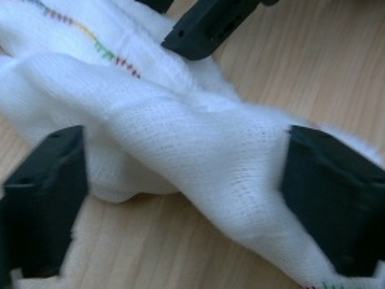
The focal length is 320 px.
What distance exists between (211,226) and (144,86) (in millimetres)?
68

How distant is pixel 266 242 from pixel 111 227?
0.066 meters

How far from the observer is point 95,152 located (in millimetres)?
117

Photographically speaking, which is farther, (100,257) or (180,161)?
(100,257)

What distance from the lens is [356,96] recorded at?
180 mm

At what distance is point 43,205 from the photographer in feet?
0.215

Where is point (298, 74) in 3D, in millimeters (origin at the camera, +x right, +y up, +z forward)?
(59, 39, 187)

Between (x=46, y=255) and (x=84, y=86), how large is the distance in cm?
5.7

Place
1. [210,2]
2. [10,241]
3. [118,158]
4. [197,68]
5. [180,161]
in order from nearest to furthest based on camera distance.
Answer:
1. [10,241]
2. [180,161]
3. [118,158]
4. [210,2]
5. [197,68]

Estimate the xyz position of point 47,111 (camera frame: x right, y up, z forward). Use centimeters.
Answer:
(-5.5, 1.3, 11.7)

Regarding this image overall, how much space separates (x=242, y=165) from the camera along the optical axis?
0.101 m

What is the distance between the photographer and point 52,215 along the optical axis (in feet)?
0.227

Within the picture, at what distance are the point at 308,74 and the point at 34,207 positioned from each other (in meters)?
0.165

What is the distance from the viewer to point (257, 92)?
17.8cm

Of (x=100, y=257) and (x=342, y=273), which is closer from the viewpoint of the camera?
(x=342, y=273)

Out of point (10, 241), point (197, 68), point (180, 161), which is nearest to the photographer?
point (10, 241)

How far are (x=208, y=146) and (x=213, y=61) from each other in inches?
3.56

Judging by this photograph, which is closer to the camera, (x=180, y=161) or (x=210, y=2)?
(x=180, y=161)

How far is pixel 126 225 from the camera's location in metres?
0.136

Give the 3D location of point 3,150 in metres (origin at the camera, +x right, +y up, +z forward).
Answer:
(-0.094, -0.003, 0.150)

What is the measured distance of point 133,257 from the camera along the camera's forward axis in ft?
0.423

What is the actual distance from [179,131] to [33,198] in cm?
4.5

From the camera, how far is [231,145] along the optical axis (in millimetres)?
99
